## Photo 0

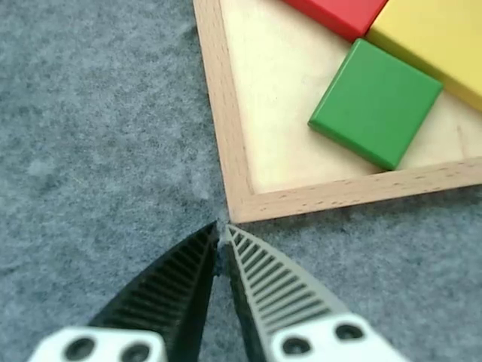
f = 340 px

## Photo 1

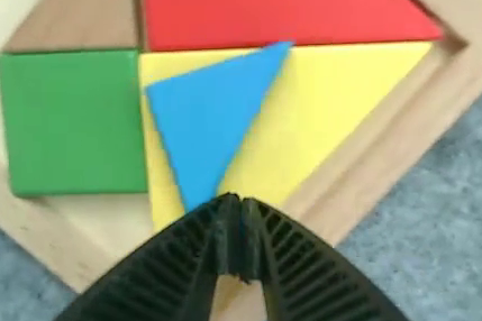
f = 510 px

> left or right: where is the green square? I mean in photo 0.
right
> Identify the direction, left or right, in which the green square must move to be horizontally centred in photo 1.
right
